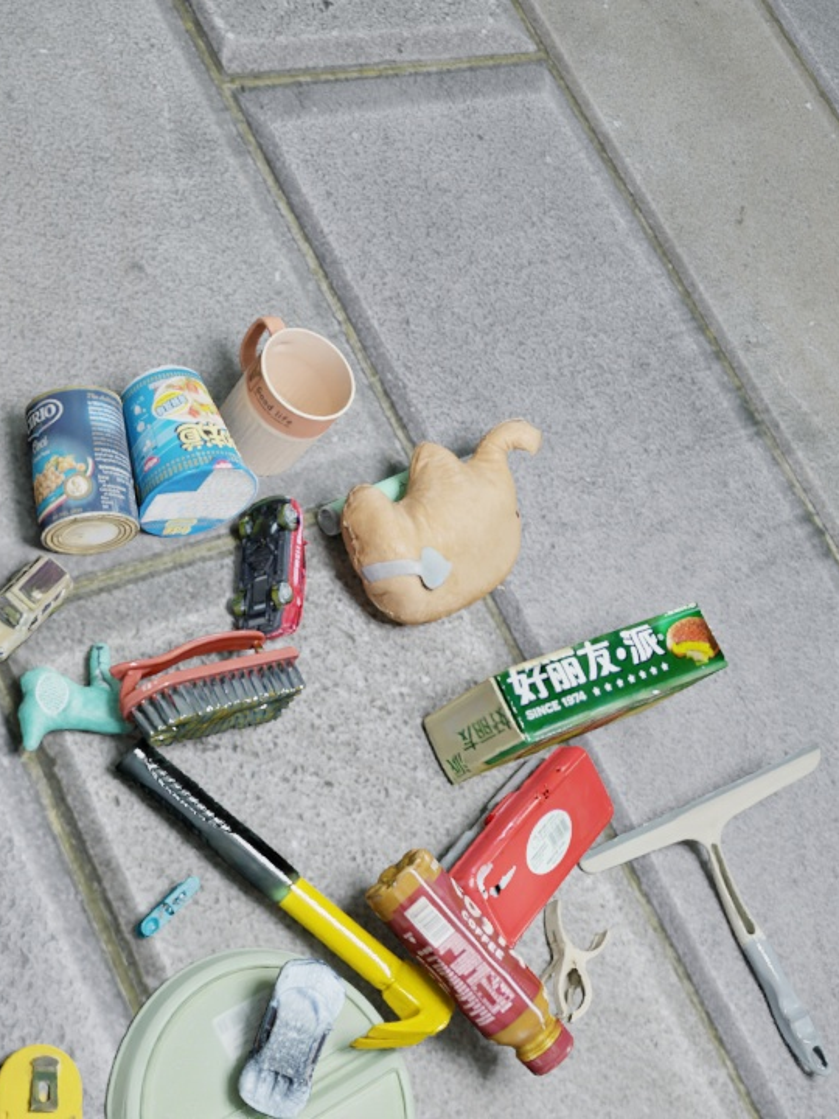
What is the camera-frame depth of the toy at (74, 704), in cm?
103.4
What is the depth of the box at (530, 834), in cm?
112.1
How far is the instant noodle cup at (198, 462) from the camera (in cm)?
112.7
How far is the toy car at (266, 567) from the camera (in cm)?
113.7
